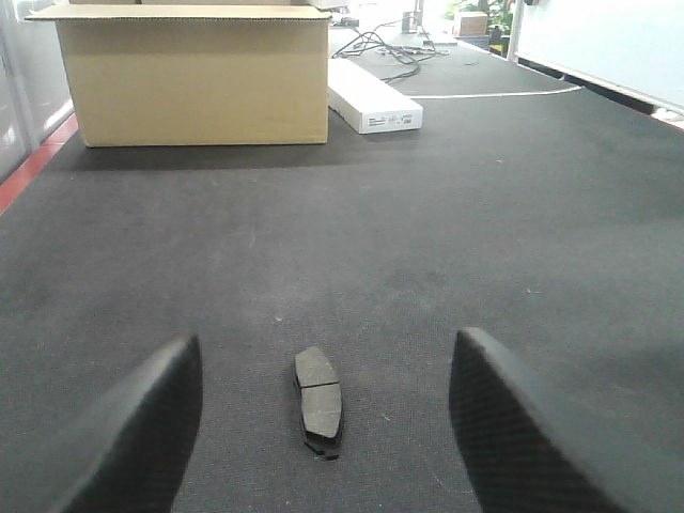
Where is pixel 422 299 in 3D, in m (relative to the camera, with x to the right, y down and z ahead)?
(0.099, 0.071, 0.565)

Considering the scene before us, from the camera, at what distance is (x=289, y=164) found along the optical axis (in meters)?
0.923

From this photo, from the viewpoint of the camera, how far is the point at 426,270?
2.022 feet

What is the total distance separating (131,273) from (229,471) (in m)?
0.301

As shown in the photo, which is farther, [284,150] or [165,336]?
[284,150]

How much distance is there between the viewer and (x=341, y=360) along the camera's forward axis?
478mm

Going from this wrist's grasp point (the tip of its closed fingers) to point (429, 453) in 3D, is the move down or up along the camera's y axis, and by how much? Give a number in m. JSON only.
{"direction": "down", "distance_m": 0.132}

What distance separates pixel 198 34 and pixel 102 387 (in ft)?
2.121

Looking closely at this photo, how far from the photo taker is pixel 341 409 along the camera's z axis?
0.411 metres

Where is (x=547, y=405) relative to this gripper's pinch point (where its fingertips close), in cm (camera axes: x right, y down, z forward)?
(3.5, -0.2, -3.4)

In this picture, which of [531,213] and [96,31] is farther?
[96,31]

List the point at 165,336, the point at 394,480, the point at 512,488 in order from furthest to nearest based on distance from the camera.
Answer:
the point at 165,336, the point at 394,480, the point at 512,488

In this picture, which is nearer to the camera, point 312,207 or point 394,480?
point 394,480

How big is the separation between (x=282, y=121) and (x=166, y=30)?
0.247 m

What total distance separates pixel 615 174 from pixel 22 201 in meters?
0.930

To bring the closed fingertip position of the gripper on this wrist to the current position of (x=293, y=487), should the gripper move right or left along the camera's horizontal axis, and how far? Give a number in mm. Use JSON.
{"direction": "left", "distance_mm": 26}

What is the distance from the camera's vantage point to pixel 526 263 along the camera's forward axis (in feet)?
2.076

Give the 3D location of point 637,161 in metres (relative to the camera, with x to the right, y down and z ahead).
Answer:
(0.547, -0.129, 0.948)

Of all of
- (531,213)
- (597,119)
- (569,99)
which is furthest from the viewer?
(569,99)

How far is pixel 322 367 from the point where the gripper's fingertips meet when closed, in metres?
0.342

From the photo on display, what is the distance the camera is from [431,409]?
0.430 metres

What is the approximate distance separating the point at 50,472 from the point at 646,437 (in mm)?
456

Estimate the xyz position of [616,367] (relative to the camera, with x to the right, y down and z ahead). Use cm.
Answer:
(25.5, 11.9, 47.5)

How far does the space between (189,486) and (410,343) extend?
0.230 m

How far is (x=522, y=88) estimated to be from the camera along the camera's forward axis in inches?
56.93

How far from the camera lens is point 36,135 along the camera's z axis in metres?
1.028

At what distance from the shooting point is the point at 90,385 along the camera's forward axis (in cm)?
44.9
